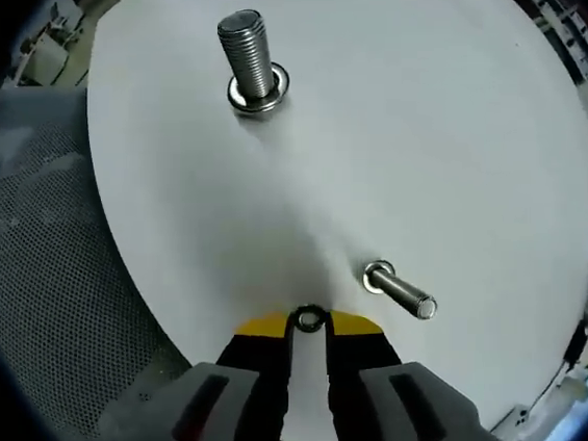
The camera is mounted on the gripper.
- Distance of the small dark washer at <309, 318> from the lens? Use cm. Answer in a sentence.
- Measured from the camera, the small dark washer at <309, 318> is 11.9 centimeters away.
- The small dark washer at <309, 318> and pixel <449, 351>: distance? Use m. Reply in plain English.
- Straight-line distance, the small dark washer at <309, 318> to pixel <449, 351>: 0.125 meters.
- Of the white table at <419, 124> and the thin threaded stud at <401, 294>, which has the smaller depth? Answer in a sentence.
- Comparing how far the white table at <419, 124> and the thin threaded stud at <401, 294> are from the camera, the nearer is the thin threaded stud.
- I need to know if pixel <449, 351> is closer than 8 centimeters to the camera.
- nope
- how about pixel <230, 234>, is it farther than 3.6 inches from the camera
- yep
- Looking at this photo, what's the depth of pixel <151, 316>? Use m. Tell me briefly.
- From the lens, pixel <151, 316> is about 0.125 meters away.
